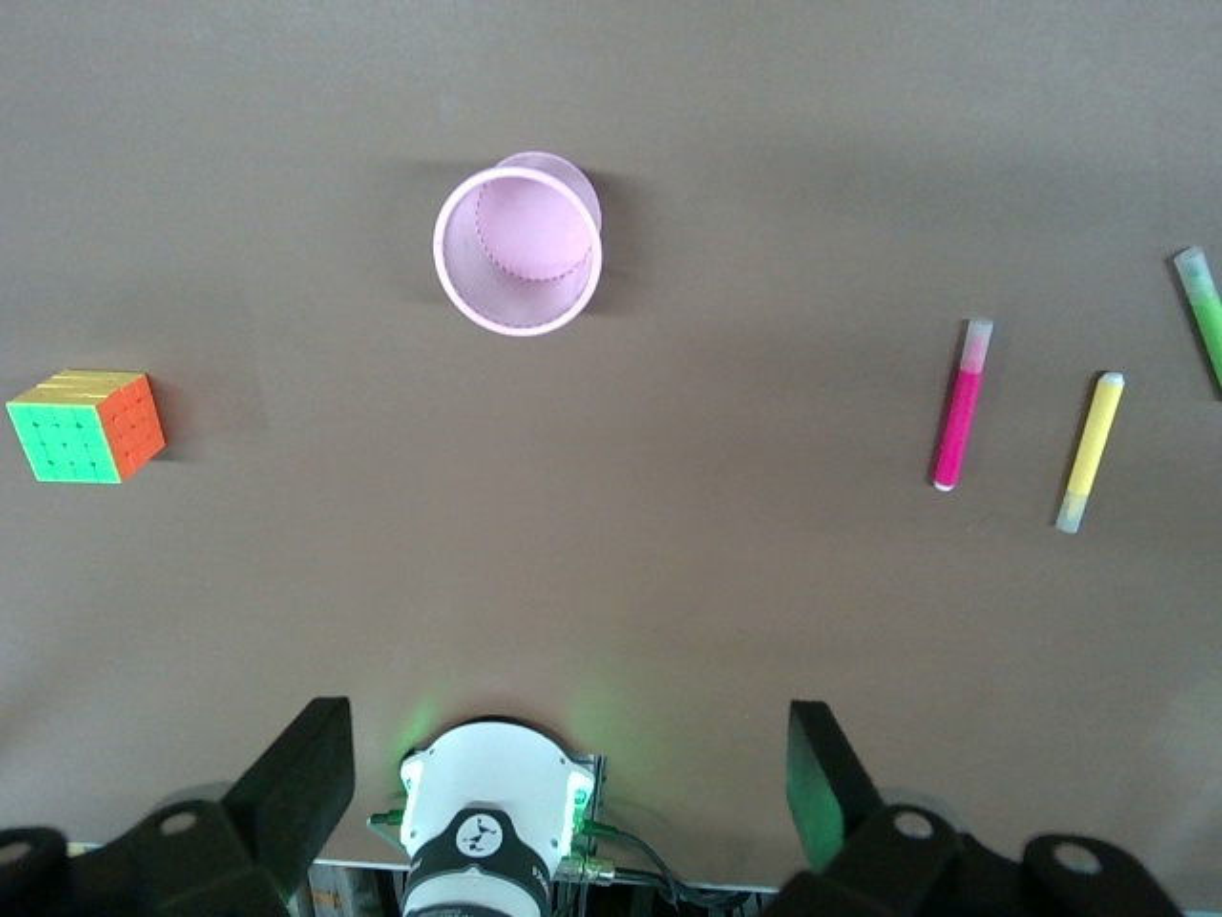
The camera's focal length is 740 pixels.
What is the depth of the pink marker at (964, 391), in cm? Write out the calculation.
Physical size ≈ 13.1 cm
Endpoints: (943, 490), (981, 319)
Size in pixels = √((981 − 943)² + (490 − 319)²) = 175 px
Depth = focal length × physical size / size in pixels = 740 × 13.1 / 175 = 55.4 cm
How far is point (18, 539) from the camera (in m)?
0.601
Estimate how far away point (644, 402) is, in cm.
53.9
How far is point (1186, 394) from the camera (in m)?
0.533
